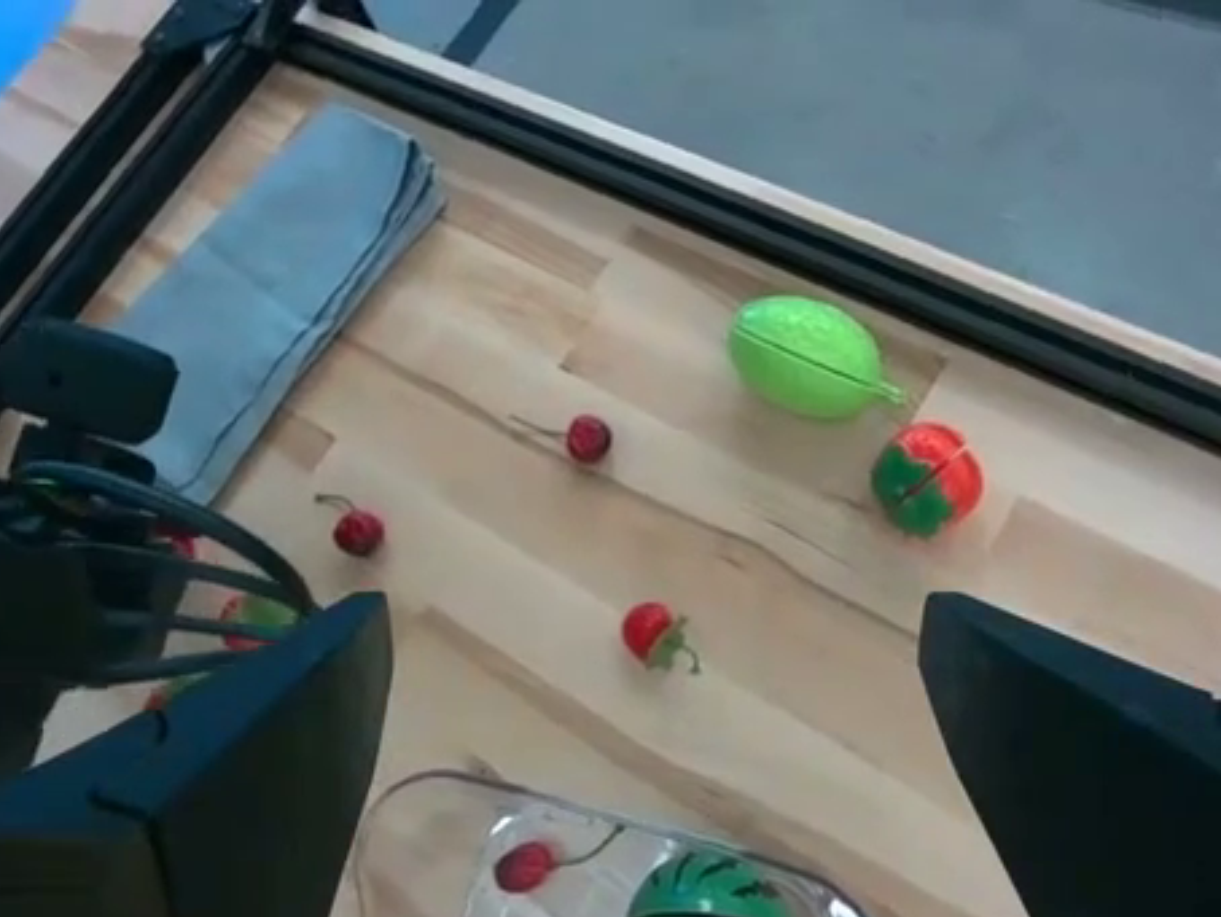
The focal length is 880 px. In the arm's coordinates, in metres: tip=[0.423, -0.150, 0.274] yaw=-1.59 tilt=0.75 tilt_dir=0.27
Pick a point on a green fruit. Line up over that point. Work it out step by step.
Green fruit: pixel (810, 356)
Going straight down, the gripper lands at: (795, 750)
Gap right in the image ~ 0.019 m
Gap up in the image ~ 0.158 m
Image right, in the arm's axes = (cos(yaw), sin(yaw)) = (cos(-1.59), sin(-1.59)) = (-0.019, -1.000)
Image up, in the arm's axes = (-sin(yaw), cos(yaw)) = (1.000, -0.019)
Move = gap right * image right + gap up * image up = 0.019 * (-0.019, -1.000) + 0.158 * (1.000, -0.019) = (0.158, -0.022) m
Goal = tip + move = (0.423, -0.150) + (0.158, -0.022) = (0.581, -0.172) m
Distance to move = sqrt(0.158**2 + (-0.022)**2) = 0.160 m
Lined up before moving (within 0.02 m)? 0.160 >= 0.02, so no
